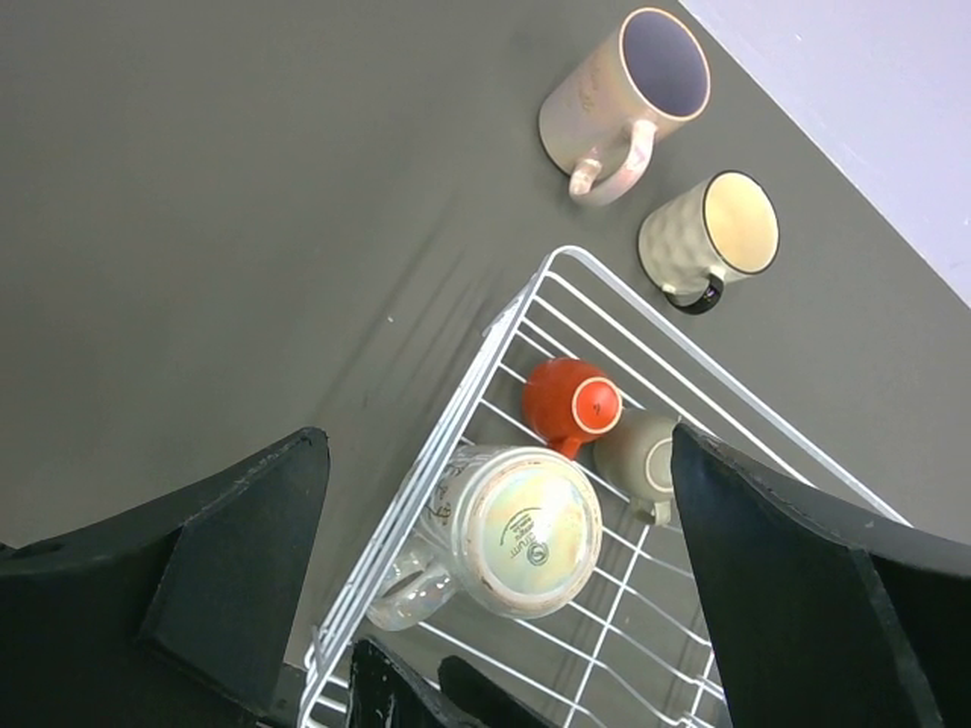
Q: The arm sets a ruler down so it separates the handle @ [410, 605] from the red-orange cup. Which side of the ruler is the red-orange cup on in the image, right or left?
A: right
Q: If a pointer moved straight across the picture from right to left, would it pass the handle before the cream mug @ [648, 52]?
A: no
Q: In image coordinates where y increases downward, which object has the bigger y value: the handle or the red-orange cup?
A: the handle
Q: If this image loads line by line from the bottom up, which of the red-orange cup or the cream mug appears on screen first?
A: the red-orange cup
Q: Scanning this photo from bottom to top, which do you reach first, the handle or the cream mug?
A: the handle
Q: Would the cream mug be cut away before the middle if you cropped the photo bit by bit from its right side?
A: yes
